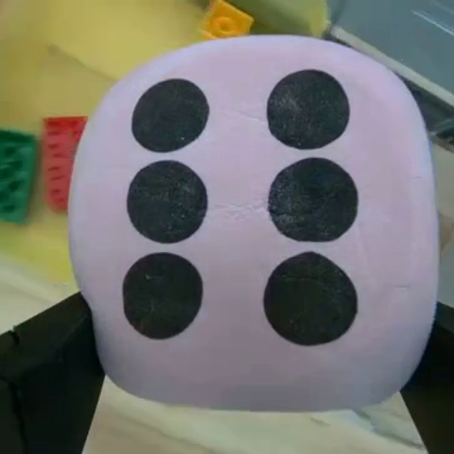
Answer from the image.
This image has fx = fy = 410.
(1) The pink die: how wide?
Solution: Around 7.5 cm across.
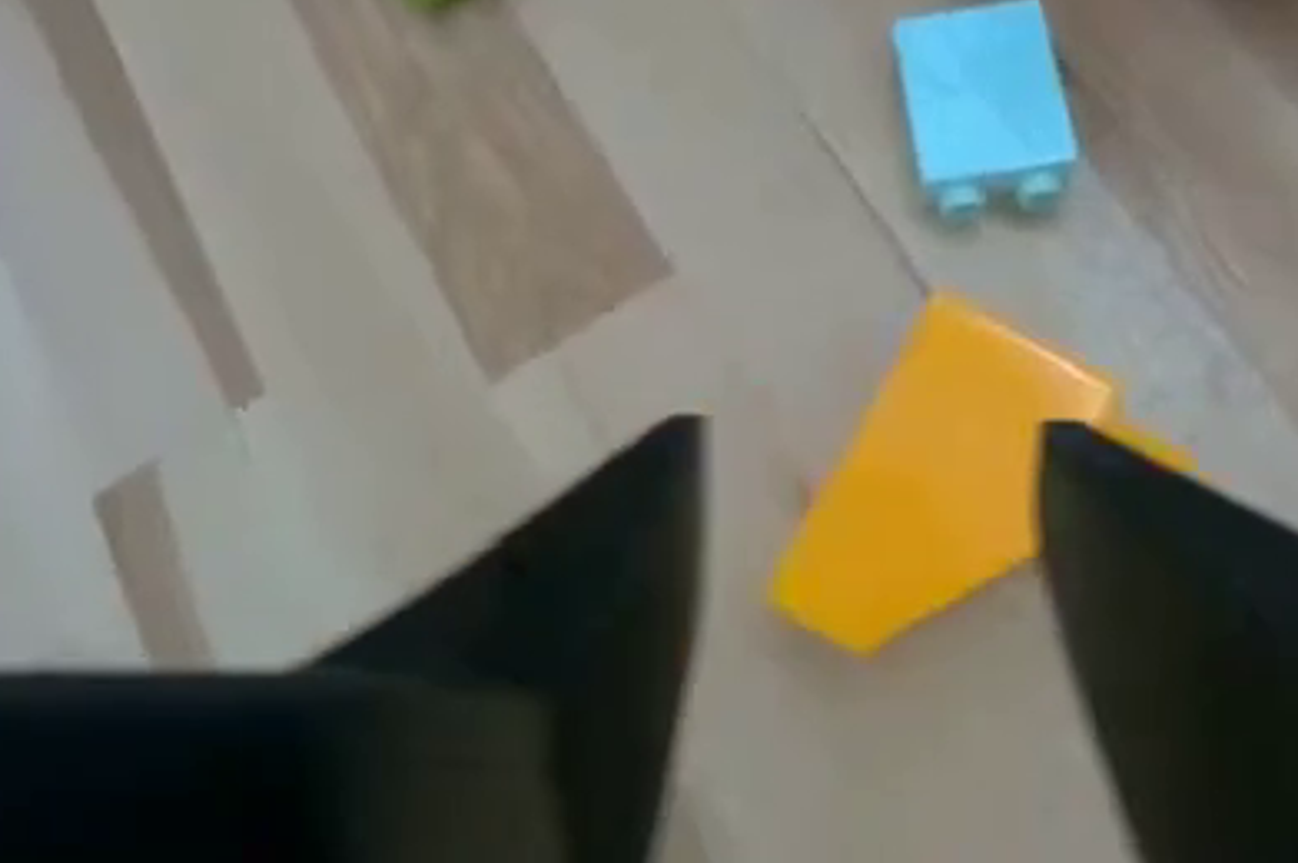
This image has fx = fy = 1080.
(2) The light-blue block near (x=984, y=97): how wide?
Solution: Around 3.2 cm across.
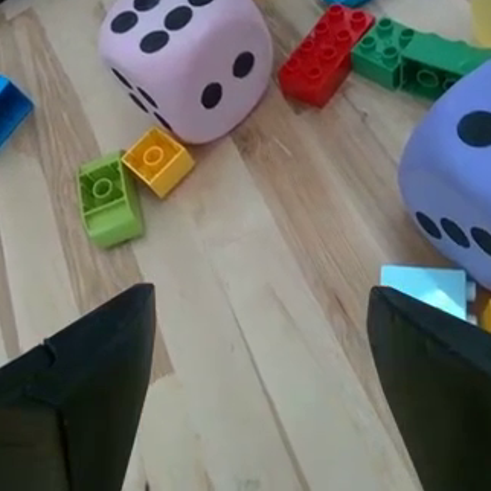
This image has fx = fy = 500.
(3) The red block near (x=334, y=49): how wide?
Solution: Around 3.5 cm across.
